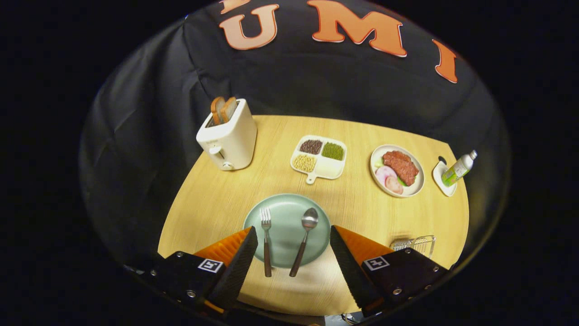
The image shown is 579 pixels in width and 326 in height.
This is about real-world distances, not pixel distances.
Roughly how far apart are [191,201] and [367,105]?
820mm

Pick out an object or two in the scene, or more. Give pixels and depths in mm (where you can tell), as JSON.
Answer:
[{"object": "round light wooden table", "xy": [203, 208], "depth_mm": 383}, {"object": "white dish", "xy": [437, 177]}, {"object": "small green-labelled bottle", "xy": [459, 168]}, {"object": "dark brown handle", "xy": [303, 245], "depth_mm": 297}, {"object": "wire cutlery holder", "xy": [419, 244]}, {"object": "round pale green plate", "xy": [285, 217], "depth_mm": 350}]

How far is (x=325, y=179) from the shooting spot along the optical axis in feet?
1.38

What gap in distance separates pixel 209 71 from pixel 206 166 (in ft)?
2.09

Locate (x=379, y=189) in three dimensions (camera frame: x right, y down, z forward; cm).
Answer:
(24.9, 6.7, 37.9)

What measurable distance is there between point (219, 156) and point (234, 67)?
573 millimetres

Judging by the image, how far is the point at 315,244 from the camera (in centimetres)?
29.9

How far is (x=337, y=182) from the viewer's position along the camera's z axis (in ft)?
1.35

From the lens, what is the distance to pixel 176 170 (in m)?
0.74

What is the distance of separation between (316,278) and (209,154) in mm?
468

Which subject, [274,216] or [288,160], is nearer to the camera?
[274,216]

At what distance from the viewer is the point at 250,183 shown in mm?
432

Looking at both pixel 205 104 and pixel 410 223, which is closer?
pixel 410 223

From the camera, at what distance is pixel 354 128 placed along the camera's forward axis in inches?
22.09

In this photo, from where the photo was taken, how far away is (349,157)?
0.47 m

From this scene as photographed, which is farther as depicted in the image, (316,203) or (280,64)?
(280,64)

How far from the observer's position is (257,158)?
0.50m

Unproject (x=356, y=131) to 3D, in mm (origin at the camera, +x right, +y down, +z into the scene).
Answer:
(255, -174, 546)
